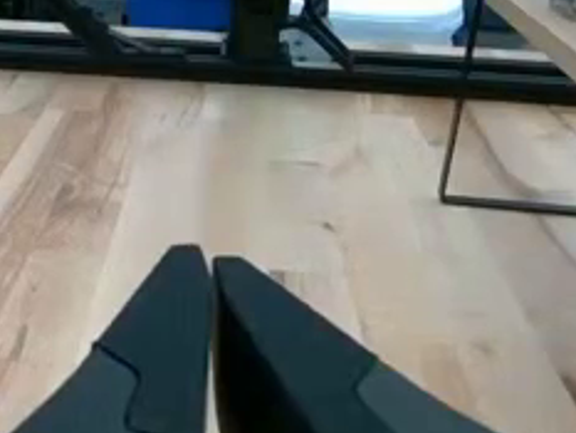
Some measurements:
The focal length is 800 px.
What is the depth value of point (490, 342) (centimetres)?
Maybe 42.8 centimetres.
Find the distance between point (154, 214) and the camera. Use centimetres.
Estimated at 50.4 centimetres.
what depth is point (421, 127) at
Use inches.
That's 27.2 inches.
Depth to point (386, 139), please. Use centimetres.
Looks like 66.0 centimetres.
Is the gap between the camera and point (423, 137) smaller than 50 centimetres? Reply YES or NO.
NO.
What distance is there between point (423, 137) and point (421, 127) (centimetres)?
Around 2.0 centimetres.
